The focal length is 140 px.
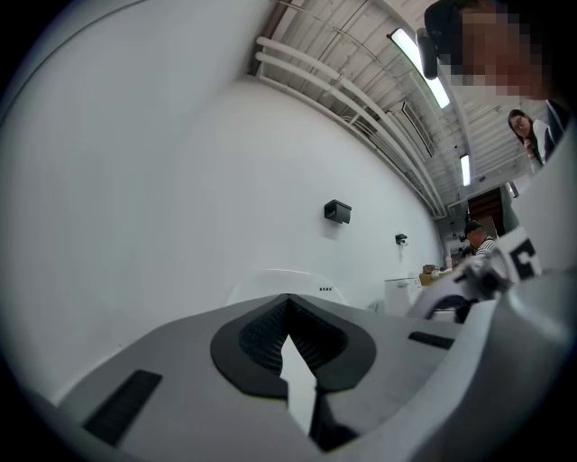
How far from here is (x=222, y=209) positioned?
658mm

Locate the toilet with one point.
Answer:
[270, 280]

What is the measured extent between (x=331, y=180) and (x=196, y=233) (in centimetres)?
107.4

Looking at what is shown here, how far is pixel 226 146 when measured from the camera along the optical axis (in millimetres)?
761

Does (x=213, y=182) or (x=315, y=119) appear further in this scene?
(x=315, y=119)

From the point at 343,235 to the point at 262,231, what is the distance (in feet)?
2.046

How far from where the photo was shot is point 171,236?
51.1 cm

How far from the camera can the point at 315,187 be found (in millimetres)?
1004

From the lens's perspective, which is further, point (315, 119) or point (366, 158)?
point (366, 158)

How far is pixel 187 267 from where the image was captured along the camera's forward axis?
51.6cm

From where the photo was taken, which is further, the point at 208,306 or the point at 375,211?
the point at 375,211

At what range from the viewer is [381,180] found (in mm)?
1680

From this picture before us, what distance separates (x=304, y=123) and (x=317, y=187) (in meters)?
0.826

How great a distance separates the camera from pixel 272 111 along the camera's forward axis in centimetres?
106.2

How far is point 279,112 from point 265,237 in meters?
1.260

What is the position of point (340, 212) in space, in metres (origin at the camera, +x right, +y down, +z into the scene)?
(0.354, -0.121, 0.901)

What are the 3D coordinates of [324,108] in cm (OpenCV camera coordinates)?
(47.6, -164.8, 145.4)

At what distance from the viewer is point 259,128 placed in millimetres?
923
